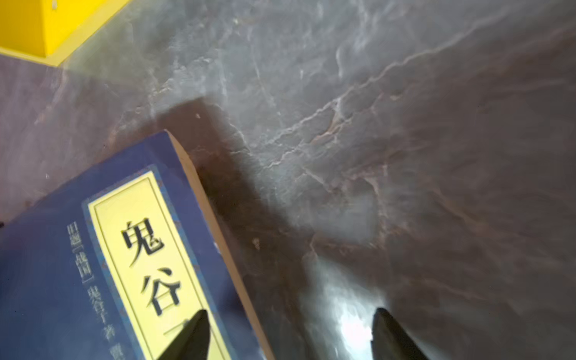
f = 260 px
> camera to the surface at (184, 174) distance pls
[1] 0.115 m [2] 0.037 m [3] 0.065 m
[1] 0.115 m
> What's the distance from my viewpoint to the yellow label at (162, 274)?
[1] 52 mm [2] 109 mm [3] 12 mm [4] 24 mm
[2] 109 mm
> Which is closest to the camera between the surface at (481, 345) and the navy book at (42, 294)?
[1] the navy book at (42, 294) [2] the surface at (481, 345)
[2] the surface at (481, 345)
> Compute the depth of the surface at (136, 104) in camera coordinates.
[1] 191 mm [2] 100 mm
[1] 191 mm
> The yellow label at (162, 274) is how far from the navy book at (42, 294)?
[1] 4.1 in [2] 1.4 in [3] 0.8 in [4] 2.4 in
[4] 2.4 in
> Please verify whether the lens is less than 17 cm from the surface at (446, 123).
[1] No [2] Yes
[2] Yes
